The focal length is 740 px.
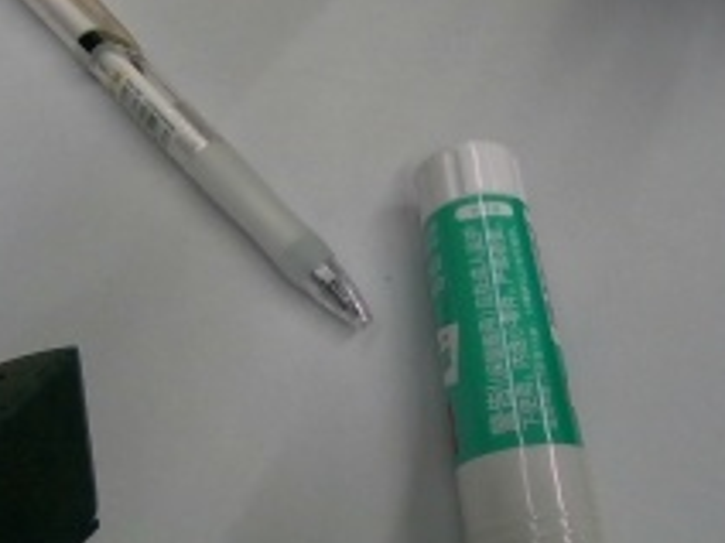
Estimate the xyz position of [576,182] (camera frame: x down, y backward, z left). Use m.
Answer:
(-0.024, -0.203, -0.058)

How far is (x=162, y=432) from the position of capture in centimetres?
14.8

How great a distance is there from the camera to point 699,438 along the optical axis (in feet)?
0.559

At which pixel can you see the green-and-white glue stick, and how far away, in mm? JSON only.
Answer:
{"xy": [507, 377], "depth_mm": 141}

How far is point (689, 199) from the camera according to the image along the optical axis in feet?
0.682

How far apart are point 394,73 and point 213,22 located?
51mm

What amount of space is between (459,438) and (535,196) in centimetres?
8.1

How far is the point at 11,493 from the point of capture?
7.0 cm

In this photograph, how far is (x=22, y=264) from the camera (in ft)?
0.529

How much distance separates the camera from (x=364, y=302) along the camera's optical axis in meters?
0.165

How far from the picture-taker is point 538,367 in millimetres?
142

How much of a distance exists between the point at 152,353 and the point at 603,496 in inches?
4.03

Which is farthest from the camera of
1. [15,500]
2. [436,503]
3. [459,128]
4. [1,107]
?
[459,128]

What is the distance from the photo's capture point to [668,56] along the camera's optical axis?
23.7cm

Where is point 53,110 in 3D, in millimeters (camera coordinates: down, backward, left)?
(-38, -182, 74)

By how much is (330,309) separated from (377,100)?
6.8 cm

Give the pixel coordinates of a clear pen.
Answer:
(176, 121)

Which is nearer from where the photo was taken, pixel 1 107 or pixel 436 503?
pixel 436 503
